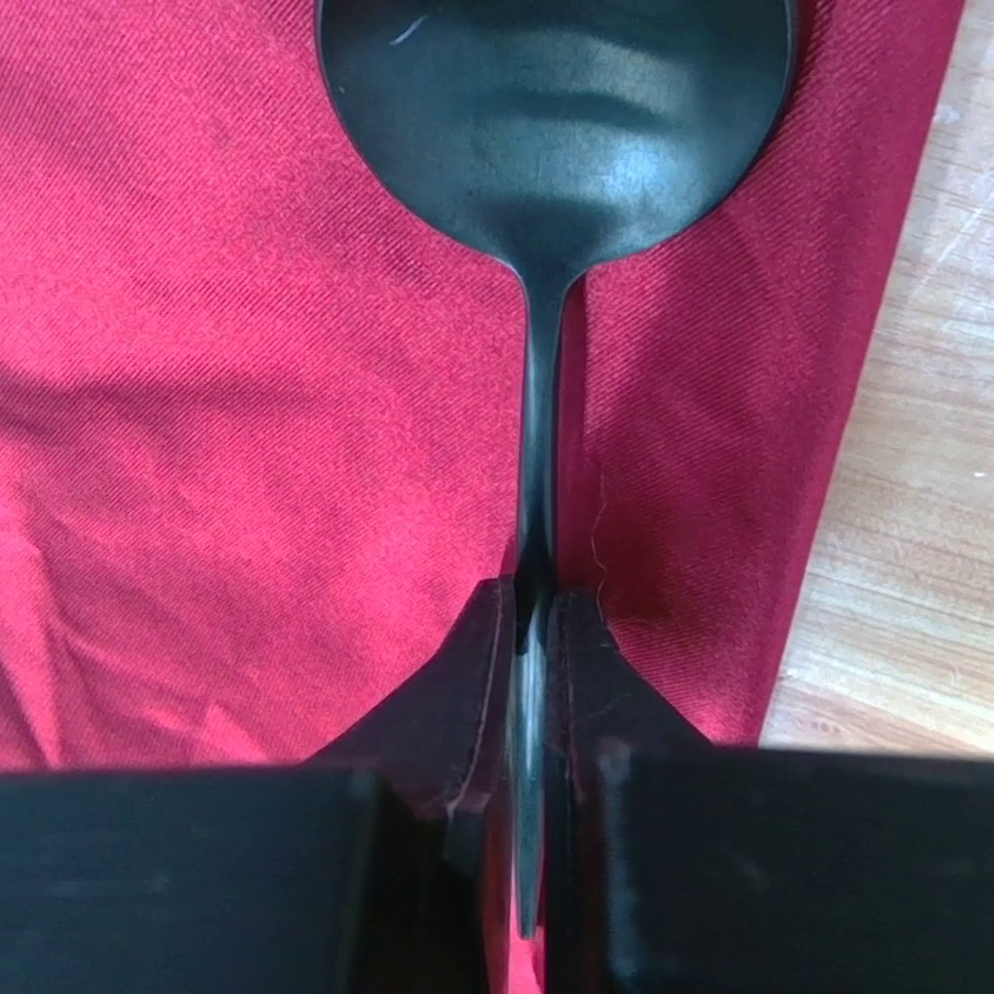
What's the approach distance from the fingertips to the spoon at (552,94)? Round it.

0.02 meters

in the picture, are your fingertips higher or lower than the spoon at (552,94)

lower

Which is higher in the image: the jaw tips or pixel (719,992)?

the jaw tips

